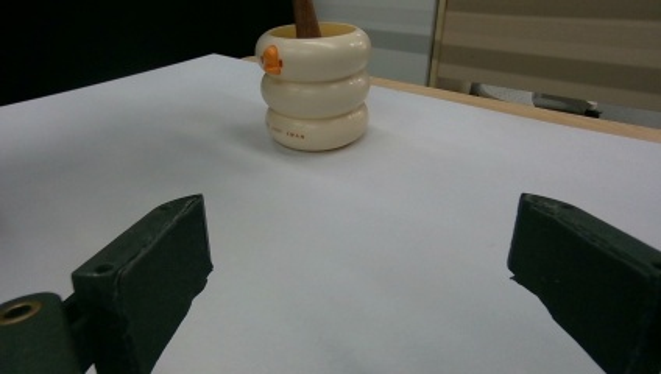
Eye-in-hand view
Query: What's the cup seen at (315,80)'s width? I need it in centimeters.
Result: 9.6
